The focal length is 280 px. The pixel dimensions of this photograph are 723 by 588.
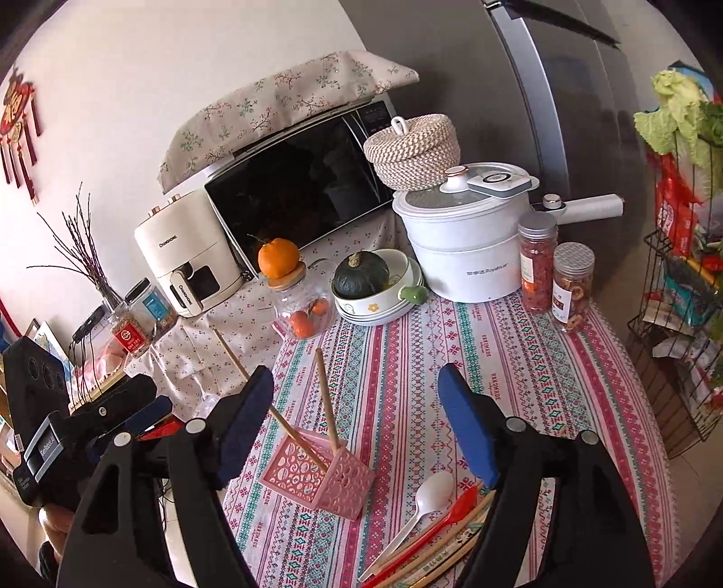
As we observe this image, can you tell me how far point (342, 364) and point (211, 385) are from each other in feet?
1.537

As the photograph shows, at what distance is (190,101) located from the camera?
593 mm

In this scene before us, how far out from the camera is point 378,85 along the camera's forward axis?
473mm

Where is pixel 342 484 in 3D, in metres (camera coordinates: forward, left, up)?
(0.233, 0.014, -0.185)

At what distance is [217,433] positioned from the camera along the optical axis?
7.6 centimetres

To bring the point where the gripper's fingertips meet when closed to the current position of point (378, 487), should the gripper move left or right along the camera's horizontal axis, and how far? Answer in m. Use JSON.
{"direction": "right", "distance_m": 0.025}

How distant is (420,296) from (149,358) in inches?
29.14

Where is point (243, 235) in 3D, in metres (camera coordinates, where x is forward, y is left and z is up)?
(0.561, 0.246, 0.138)

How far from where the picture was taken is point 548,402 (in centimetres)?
26.1

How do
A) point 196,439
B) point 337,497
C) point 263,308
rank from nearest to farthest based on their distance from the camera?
point 196,439
point 337,497
point 263,308

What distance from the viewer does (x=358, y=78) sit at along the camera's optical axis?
45.9 centimetres

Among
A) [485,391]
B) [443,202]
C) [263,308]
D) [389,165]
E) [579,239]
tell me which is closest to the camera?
[485,391]

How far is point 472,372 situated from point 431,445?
0.383 ft

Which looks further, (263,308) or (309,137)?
(263,308)

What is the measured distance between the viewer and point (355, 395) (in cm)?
39.9

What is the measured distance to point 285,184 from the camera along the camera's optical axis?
54.9 centimetres

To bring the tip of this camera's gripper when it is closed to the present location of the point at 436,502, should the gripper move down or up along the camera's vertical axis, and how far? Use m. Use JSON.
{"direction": "down", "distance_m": 0.175}

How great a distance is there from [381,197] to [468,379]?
1.530 feet

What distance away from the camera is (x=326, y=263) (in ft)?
1.928

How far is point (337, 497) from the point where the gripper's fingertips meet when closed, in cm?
18.7

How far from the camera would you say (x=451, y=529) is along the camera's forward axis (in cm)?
19.9

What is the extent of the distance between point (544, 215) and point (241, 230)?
0.565 m

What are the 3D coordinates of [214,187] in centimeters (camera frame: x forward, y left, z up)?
(49.1, 29.4, 23.0)

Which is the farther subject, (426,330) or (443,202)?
(426,330)

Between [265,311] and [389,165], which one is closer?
[389,165]

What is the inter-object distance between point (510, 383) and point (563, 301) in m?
0.128

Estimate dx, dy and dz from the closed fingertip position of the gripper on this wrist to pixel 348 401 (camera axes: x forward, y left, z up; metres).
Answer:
(0.266, 0.013, -0.116)
